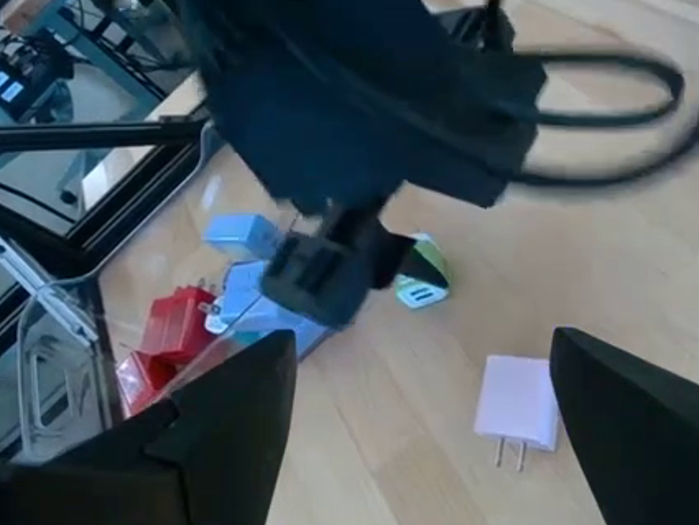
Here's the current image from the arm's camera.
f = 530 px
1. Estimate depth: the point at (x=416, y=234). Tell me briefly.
In this image, the depth of the point at (x=416, y=234) is roughly 37.2 cm.
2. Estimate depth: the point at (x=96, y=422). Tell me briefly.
In this image, the depth of the point at (x=96, y=422) is roughly 50.2 cm.
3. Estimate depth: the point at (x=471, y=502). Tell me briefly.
In this image, the depth of the point at (x=471, y=502) is roughly 29.9 cm.
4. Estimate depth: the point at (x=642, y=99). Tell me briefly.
In this image, the depth of the point at (x=642, y=99) is roughly 35.4 cm.
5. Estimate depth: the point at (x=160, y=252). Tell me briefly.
In this image, the depth of the point at (x=160, y=252) is roughly 58.6 cm.
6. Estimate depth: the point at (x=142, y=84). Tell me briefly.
In this image, the depth of the point at (x=142, y=84) is roughly 185.9 cm.
